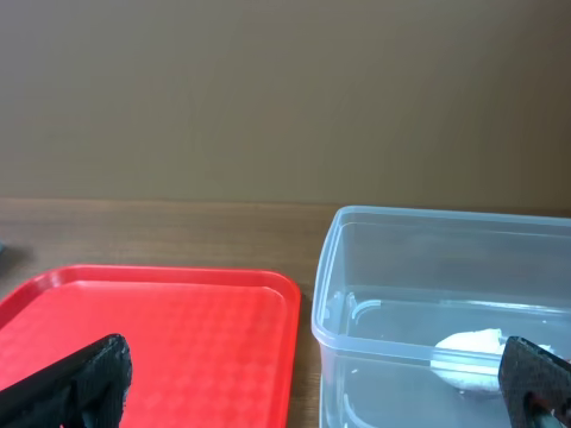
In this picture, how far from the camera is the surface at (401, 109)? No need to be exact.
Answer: 21 inches
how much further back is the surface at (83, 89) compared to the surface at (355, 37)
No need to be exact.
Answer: 3 inches
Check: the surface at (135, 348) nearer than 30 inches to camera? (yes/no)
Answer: yes
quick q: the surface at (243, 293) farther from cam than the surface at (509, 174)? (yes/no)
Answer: no
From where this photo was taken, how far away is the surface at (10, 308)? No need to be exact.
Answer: 16 inches
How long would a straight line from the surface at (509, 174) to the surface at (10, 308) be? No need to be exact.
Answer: 26 inches
